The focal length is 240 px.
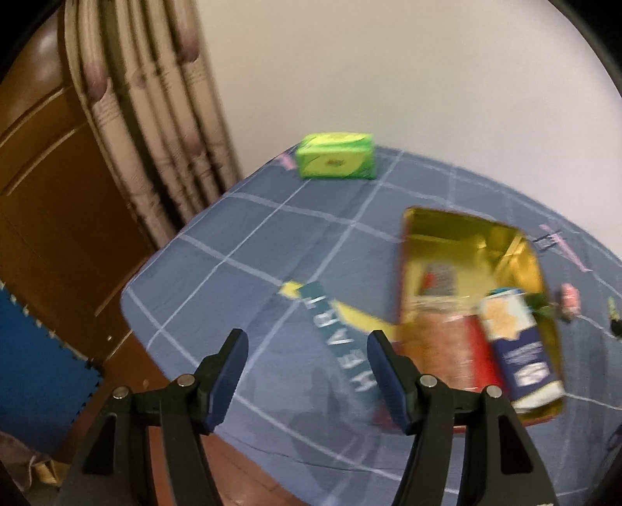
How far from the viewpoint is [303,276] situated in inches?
10.56

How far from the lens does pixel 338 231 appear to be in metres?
0.311

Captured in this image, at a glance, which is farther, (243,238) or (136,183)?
(136,183)

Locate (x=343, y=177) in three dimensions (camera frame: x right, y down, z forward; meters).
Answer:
(0.064, -0.161, 0.398)

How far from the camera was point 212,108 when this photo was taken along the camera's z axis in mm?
637

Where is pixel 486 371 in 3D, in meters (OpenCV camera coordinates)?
(0.147, 0.085, 0.141)

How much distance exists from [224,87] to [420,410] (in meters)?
0.890

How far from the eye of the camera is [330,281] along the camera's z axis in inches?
10.22

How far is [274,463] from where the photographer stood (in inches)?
5.75

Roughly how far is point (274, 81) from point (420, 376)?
2.345ft

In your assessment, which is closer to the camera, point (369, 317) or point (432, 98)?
point (369, 317)

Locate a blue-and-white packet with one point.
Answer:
(517, 346)

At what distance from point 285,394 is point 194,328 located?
12.7 centimetres

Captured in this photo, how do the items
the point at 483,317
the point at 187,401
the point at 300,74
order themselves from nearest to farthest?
the point at 187,401
the point at 483,317
the point at 300,74

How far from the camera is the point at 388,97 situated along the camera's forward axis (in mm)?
402

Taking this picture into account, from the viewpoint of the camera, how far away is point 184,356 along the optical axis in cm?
21.8

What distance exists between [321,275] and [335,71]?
1.617 ft

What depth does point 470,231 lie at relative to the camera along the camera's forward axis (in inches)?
9.94
